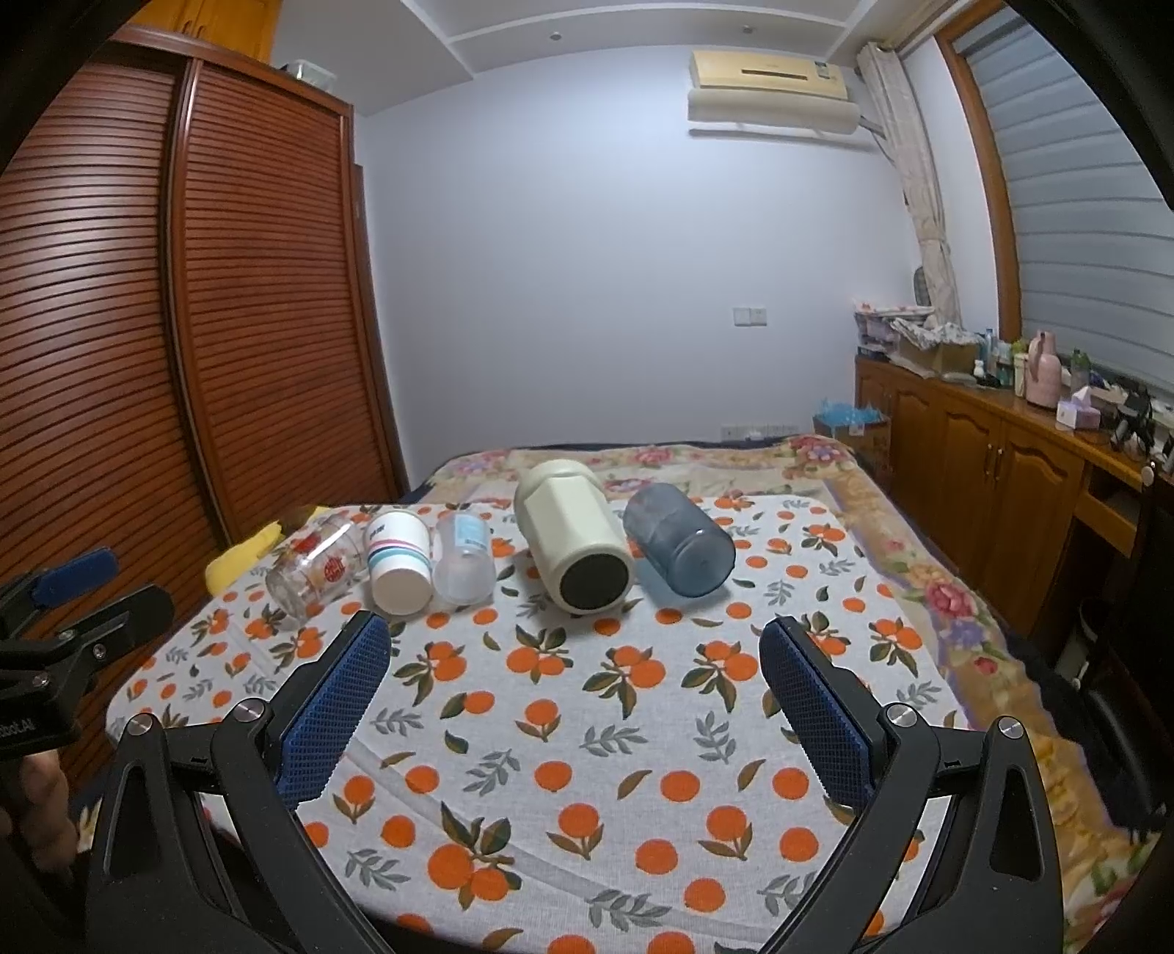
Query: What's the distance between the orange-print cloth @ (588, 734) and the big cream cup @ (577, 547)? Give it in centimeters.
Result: roughly 13.2 cm
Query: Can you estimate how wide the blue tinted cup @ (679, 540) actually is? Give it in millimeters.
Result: I'd put it at 62 mm.
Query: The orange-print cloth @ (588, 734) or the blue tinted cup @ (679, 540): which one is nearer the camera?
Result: The orange-print cloth.
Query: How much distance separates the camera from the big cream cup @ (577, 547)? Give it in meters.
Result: Maybe 0.322 m.
